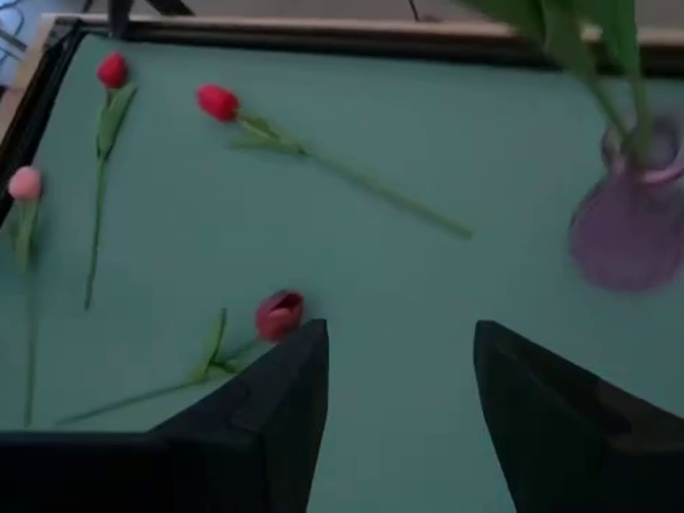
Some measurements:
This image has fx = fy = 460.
In this image, the depth of the spot at (422, 255) is roughly 0.364 metres.
The spot at (138, 304) and the spot at (69, 315) are 0.111 metres apart.
From where the picture was taken, the spot at (69, 315) is about 0.542 metres away.
From the viewpoint, the spot at (138, 304) is farther than the spot at (277, 288) by approximately 0.075 metres.
The range from the camera to the spot at (7, 308) is 0.598 metres.
Comparing the spot at (512, 386) and the spot at (136, 232), the smaller distance from the camera belongs to the spot at (512, 386).
The distance of the spot at (277, 288) from the spot at (7, 308) is about 0.406 metres.
